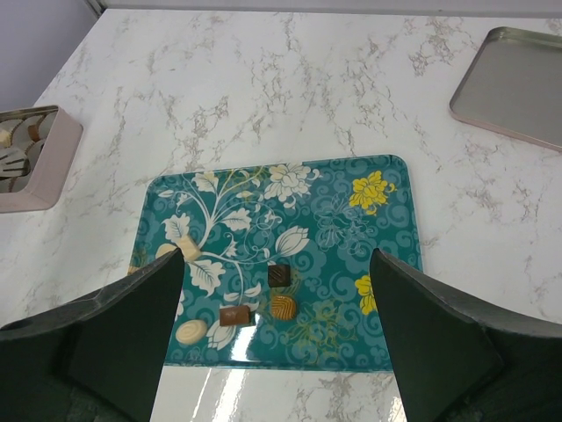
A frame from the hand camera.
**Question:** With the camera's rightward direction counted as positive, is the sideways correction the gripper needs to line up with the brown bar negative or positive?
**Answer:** negative

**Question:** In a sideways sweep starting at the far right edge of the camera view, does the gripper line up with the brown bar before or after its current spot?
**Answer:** after

